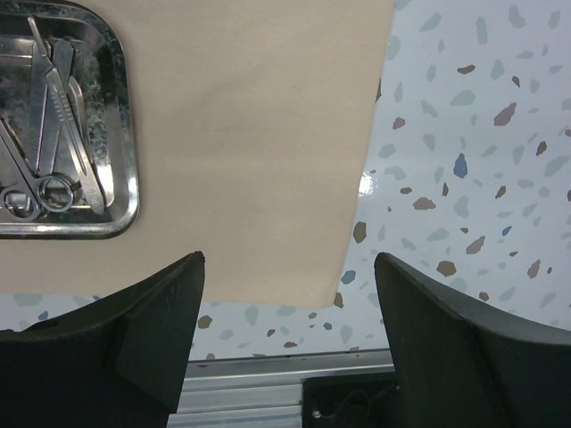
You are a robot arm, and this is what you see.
[request] Of the two, the spot at pixel <197, 280> and the spot at pixel <89, 231>, which one is farther back?
Options: the spot at pixel <197, 280> | the spot at pixel <89, 231>
[reply] the spot at pixel <89, 231>
[request] Tell me: the spot at pixel <500, 401> or the spot at pixel <157, 249>, which is nearer the camera?
Options: the spot at pixel <500, 401> | the spot at pixel <157, 249>
[reply] the spot at pixel <500, 401>
[request] The spot at pixel <5, 149> to the spot at pixel <197, 280>, how far?
Options: 217 mm | 383 mm
[reply] 217 mm
[request] If I'm looking through this camera, how far away is the spot at pixel <336, 89>?
Options: 182 mm | 265 mm
[reply] 265 mm
[request] Report the depth value at the spot at pixel <355, 135>.
Options: 582 mm | 279 mm
[reply] 279 mm
[request] What's the distance to the spot at pixel <5, 149> from the camera position?
Options: 251 mm | 764 mm | 437 mm
[reply] 251 mm
[request] How far from the spot at pixel <500, 401> is the spot at pixel <89, 231>?
Options: 291 mm | 62 mm | 104 mm | 174 mm
[reply] 291 mm
[request] need distance the spot at pixel <336, 89> to the spot at pixel <157, 249>
Options: 122 mm | 193 mm
[reply] 193 mm
